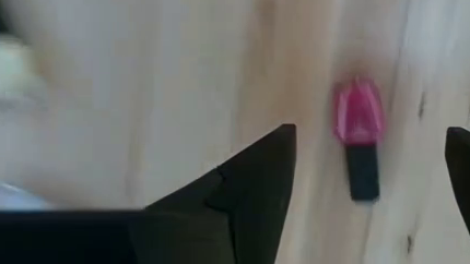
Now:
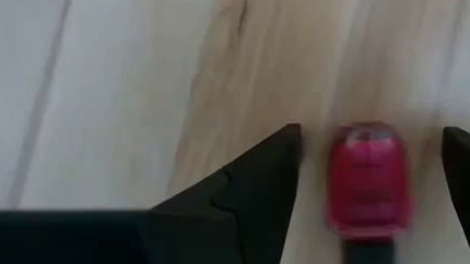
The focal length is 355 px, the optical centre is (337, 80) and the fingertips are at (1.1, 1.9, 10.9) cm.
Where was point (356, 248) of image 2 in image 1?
[353, 148]
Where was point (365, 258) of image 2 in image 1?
[359, 155]
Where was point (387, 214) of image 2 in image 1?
[371, 128]
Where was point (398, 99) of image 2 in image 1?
[373, 52]
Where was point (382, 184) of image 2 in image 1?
[366, 113]
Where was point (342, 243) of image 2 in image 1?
[344, 146]
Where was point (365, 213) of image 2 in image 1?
[358, 128]
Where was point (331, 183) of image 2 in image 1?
[337, 115]
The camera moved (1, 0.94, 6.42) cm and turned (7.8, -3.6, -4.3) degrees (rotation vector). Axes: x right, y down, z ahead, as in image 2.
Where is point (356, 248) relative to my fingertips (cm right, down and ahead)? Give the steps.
Match in image 1: (353, 148)
Lens distortion: small
Corrected for the turn = (353, 148) rotated by (-7.8, 3.6, 4.3) degrees = (369, 202)
Shift in y = 202 − 248 = -46 px
Pixels from centre = 202 − 80 = 122 px
Depth = (focal length × move down − pixels from centre × move ahead) ÷ shift = (355 × 0.94 − 122 × 6.42) ÷ (-46) = (333.7 − 783.24) ÷ (-46) = -449.54 ÷ (-46) = 9.8 cm
Right of the camera = (x − centre x) × depth ÷ focal length = (356 − 337) × 9.8 ÷ 355 = 0.5 cm
Down from the camera = (y − centre y) × depth ÷ focal length = (248 − 80) × 9.8 ÷ 355 = 4.6 cm
From the fingertips = (right, down, depth) − fingertips = (0.5, 4.6, 9.8) − (1.1, 1.9, 10.9) = (-0.6, 2.7, -1.1) cm
Would the fingertips close on that exact spot? no
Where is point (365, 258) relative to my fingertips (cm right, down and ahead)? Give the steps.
Match in image 1: (359, 155)
Lens distortion: small
Corrected for the turn = (359, 155) rotated by (-7.8, 3.6, 4.3) degrees = (375, 210)
Shift in y = 210 − 258 = -48 px
Pixels from centre = 210 − 80 = 130 px
Depth = (focal length × move down − pixels from centre × move ahead) ÷ shift = (355 × 0.94 − 130 × 6.42) ÷ (-48) = (333.7 − 834.6) ÷ (-48) = -500.9 ÷ (-48) = 10.4 cm
Right of the camera = (x − centre x) × depth ÷ focal length = (365 − 337) × 10.4 ÷ 355 = 0.8 cm
Down from the camera = (y − centre y) × depth ÷ focal length = (258 − 80) × 10.4 ÷ 355 = 5.2 cm
From the fingertips = (right, down, depth) − fingertips = (0.8, 5.2, 10.4) − (1.1, 1.9, 10.9) = (-0.3, 3.3, -0.5) cm
Would the fingertips close on that exact spot? no
